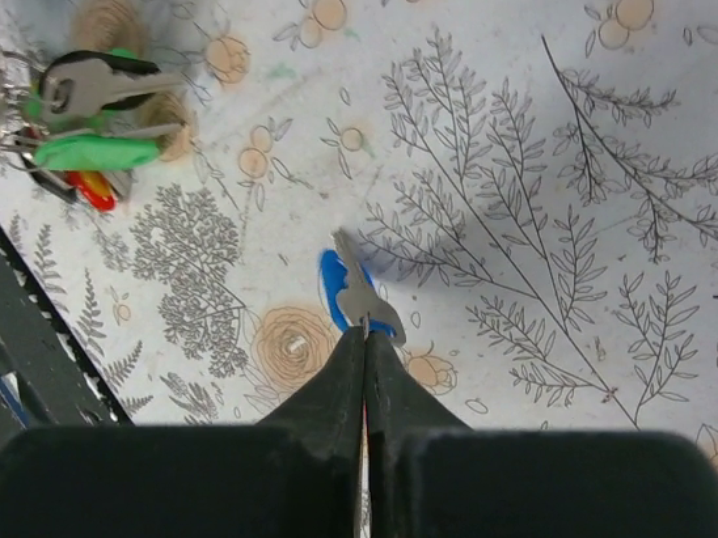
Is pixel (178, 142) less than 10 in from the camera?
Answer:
Yes.
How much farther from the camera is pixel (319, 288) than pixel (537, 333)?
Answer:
Roughly 1.0 in.
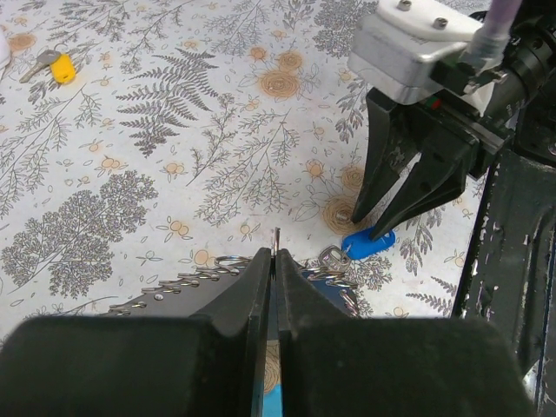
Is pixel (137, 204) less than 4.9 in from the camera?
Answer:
No.
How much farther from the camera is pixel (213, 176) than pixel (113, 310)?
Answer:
Roughly 2.8 in.
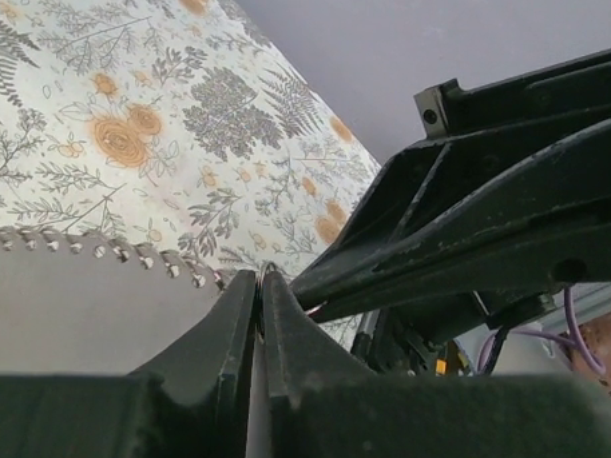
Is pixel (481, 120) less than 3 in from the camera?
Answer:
No.
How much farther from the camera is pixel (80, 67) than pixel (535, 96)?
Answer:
Roughly 7.7 in.
